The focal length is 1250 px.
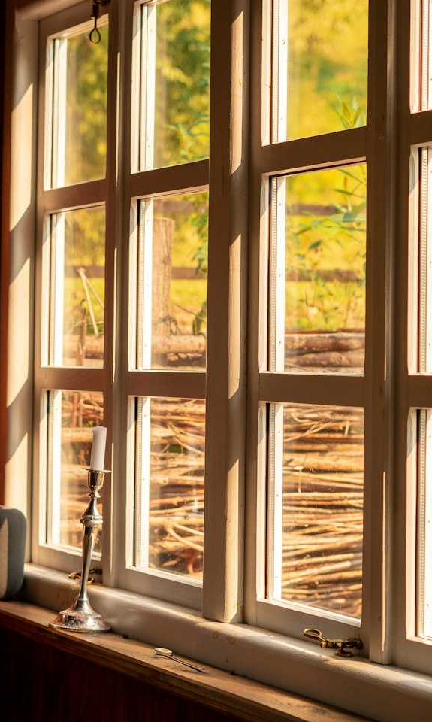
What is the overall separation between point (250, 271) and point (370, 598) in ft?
2.23

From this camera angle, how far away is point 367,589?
207 cm

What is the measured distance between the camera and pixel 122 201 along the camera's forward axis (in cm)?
282

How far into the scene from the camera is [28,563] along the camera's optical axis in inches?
128

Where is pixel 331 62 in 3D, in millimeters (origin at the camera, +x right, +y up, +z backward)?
(206, 530, -2199)

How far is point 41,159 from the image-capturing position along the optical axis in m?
3.24

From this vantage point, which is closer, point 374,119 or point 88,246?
point 374,119

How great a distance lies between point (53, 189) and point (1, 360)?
477 millimetres

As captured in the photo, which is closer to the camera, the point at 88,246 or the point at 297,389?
the point at 297,389

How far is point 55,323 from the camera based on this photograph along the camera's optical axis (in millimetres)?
3225

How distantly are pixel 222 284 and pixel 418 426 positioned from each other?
1.90ft

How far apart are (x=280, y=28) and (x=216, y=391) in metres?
0.70

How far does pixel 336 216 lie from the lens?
7.16ft

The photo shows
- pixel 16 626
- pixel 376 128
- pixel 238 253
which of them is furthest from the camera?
pixel 16 626

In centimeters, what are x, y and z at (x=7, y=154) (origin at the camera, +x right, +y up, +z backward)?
(-55, 54, -329)

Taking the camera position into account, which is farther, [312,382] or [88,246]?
[88,246]

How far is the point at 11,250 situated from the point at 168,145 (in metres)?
0.73

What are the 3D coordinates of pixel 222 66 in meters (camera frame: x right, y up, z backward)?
(0.01, 0.58, -2.42)

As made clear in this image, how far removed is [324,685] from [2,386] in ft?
4.95

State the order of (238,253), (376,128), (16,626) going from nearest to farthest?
(376,128), (238,253), (16,626)

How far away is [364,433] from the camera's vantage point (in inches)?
81.7

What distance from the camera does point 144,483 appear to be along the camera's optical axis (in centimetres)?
279

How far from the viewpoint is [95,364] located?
9.92 ft
